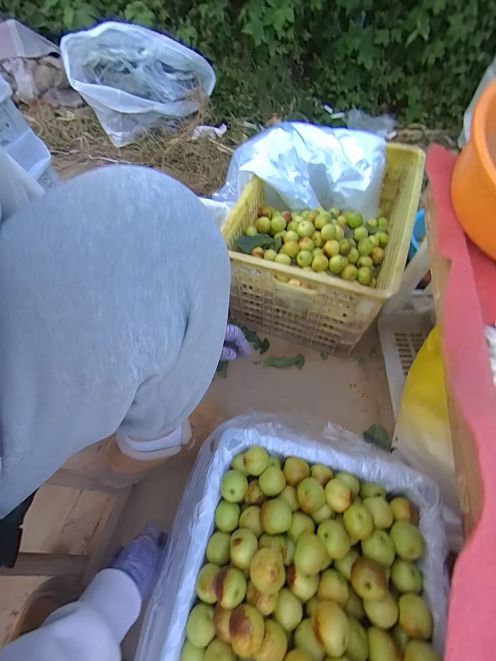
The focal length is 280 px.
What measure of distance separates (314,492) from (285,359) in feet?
1.241

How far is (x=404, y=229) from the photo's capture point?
56.3 centimetres

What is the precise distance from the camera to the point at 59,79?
4.218 ft

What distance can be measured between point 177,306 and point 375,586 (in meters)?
0.342

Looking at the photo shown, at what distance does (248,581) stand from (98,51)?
1.645m

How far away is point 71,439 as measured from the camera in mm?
256

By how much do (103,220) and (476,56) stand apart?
1.882 metres

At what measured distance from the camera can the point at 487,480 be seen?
0.201m

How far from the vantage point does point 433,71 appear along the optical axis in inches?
53.30

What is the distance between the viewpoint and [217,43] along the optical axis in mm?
1275

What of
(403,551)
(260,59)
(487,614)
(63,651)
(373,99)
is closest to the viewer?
(487,614)

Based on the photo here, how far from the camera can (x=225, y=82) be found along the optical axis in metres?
1.376

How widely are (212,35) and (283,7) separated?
341 mm

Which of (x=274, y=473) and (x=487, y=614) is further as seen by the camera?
(x=274, y=473)

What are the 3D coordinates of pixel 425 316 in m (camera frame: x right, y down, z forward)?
(0.434, -0.034, 0.688)

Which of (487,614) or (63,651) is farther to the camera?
(63,651)

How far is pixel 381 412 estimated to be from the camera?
0.625 metres

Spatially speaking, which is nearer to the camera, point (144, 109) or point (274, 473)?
point (274, 473)

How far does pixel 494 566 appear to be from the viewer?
0.196 meters

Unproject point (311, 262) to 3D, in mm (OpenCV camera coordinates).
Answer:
(139, -149, 616)

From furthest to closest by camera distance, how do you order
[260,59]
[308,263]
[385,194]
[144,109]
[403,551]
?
1. [260,59]
2. [144,109]
3. [385,194]
4. [308,263]
5. [403,551]

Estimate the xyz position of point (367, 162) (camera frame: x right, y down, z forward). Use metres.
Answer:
(0.305, -0.429, 0.718)

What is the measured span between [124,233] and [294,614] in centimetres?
40.3
